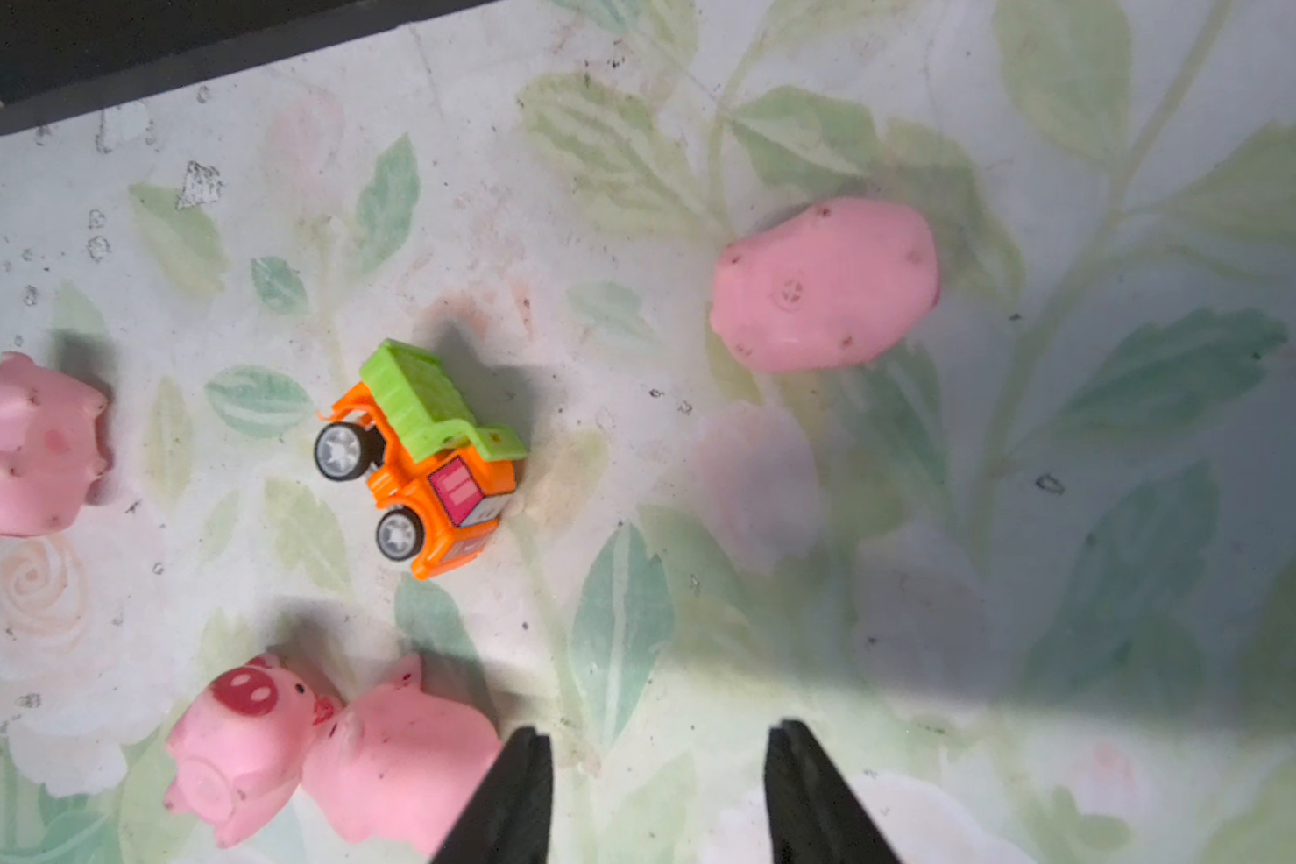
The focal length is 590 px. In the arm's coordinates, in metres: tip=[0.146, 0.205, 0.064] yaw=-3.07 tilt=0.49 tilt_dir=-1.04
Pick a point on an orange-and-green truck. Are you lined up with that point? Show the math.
Orange-and-green truck: pixel (404, 433)
Where the gripper would land: (695, 618)
Error right in the picture: about -0.064 m
Error up in the picture: about 0.044 m
Picture right, in the arm's axes = (cos(yaw), sin(yaw)) = (cos(-3.07), sin(-3.07)) = (-0.997, -0.072)
Picture up, in the arm's axes = (-sin(yaw), cos(yaw)) = (0.072, -0.997)
Move = error right * picture right + error up * picture up = -0.064 * (-0.997, -0.072) + 0.044 * (0.072, -0.997) = (0.067, -0.039) m
Goal = tip + move = (0.146, 0.205) + (0.067, -0.039) = (0.213, 0.166) m
Length of the move = sqrt(0.067^2 + (-0.039)^2) = 0.078 m
Lined up (within 0.02 m)? 0.078 >= 0.02, so no
